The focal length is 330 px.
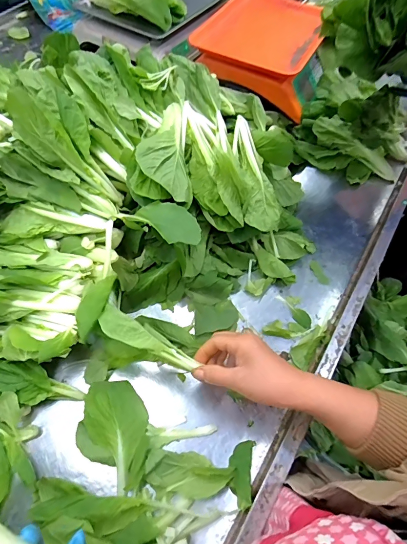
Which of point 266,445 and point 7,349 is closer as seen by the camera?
point 7,349

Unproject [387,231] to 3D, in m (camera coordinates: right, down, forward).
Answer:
(0.299, -0.065, 0.551)

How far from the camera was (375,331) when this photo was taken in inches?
26.49

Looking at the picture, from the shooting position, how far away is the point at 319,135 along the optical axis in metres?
0.66

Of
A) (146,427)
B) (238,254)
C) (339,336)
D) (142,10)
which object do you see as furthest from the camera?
(142,10)

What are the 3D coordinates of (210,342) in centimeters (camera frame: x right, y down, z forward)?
(0.8, 8.3, 38.2)

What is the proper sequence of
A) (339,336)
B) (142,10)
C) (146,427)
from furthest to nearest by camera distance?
(142,10), (339,336), (146,427)

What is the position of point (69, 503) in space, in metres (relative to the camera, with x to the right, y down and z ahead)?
(-0.143, 0.245, 0.336)

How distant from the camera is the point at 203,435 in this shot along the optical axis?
403 millimetres

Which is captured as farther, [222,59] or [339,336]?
[222,59]

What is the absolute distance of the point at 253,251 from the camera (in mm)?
527

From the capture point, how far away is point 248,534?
1.117ft

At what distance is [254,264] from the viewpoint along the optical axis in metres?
0.53

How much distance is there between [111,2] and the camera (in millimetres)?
690

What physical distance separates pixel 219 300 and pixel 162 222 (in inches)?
7.49

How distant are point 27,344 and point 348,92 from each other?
742 mm

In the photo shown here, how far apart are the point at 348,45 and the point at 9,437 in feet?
2.20

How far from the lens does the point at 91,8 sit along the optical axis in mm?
711

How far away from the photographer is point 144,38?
703mm

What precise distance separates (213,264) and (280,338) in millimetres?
146

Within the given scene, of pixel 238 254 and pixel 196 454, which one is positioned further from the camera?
pixel 238 254

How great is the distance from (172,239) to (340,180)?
0.46 metres

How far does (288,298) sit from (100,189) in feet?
1.04
